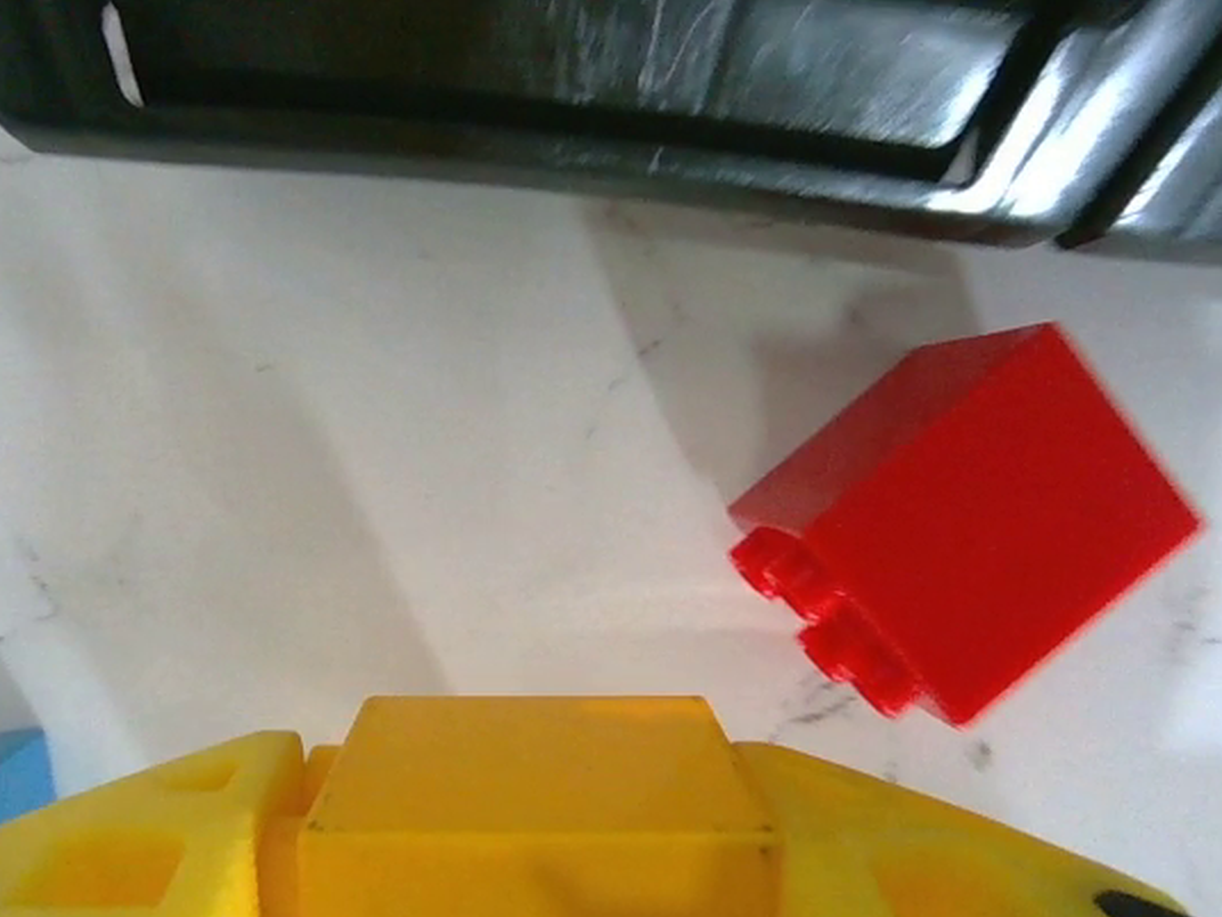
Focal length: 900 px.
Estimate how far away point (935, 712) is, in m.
0.109
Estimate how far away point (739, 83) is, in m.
0.091
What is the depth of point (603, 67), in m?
0.091
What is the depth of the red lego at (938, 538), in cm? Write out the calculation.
Real size ≈ 4.6 cm
Edges: (807, 650), (1106, 397)
Size in the image = sqrt((1106 - 807)^2 + (650 - 397)^2) = 392 px
Distance = focal length * real size / size in the image = 900 * 4.6 / 392 = 10.6 cm
